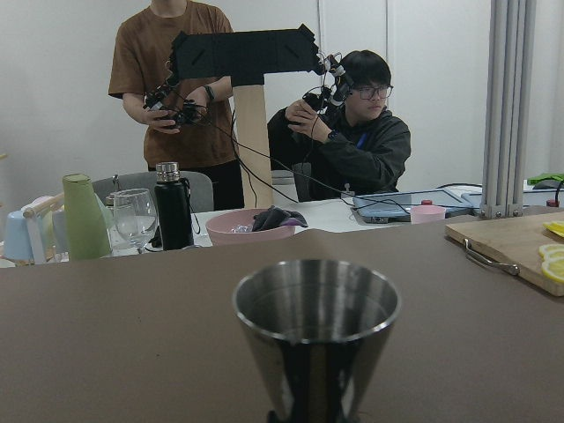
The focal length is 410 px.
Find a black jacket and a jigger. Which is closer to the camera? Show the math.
Black jacket: pixel (373, 166), depth ~ 140.6 cm
Jigger: pixel (315, 317), depth ~ 22.7 cm
Comparison: 22.7 < 140.6
Closer: jigger
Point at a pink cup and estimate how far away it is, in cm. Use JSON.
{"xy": [426, 213], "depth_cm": 94.5}
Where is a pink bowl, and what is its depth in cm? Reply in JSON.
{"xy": [214, 228], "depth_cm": 89.2}
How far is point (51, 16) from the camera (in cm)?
223.0
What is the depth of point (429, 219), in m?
0.88
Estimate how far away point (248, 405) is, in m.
0.32
